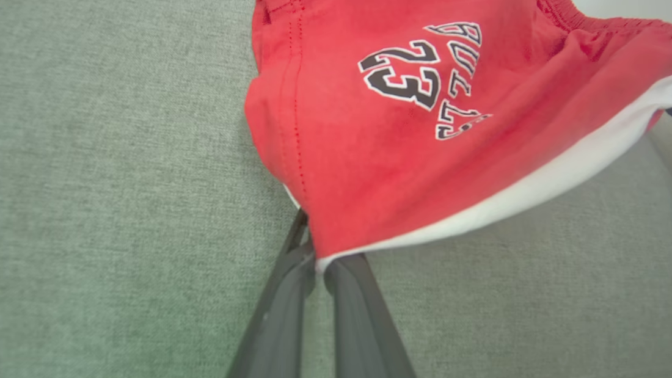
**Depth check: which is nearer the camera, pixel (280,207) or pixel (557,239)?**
Pixel (280,207).

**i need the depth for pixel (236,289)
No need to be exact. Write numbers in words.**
Ten centimetres.

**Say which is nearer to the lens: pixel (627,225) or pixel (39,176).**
Pixel (39,176).

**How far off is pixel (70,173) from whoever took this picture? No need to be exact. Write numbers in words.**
Ten centimetres.

